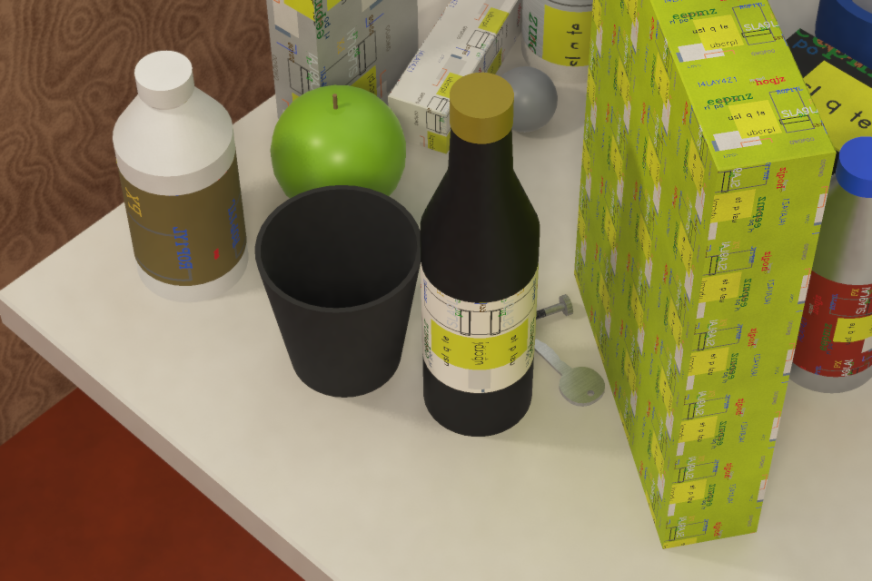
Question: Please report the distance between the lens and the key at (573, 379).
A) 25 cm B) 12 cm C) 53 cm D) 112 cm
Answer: D

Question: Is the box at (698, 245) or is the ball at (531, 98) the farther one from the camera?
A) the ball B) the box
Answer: A

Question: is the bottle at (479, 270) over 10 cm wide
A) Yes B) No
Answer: B

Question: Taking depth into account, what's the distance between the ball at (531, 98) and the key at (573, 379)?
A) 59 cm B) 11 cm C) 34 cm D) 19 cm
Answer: D

